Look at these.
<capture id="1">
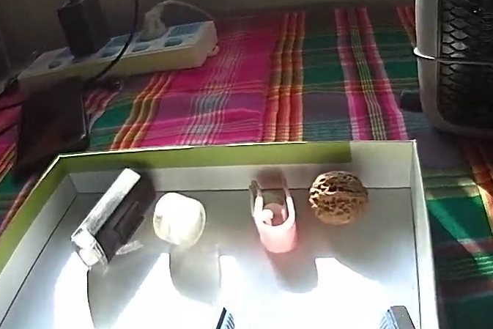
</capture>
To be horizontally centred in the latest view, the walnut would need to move left.
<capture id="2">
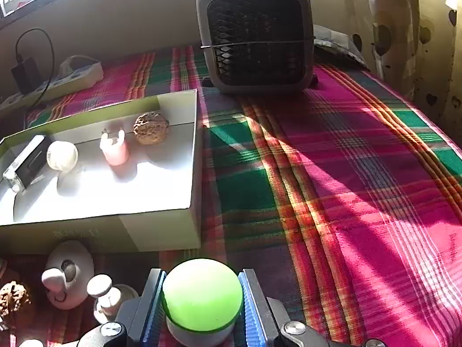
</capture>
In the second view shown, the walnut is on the left.
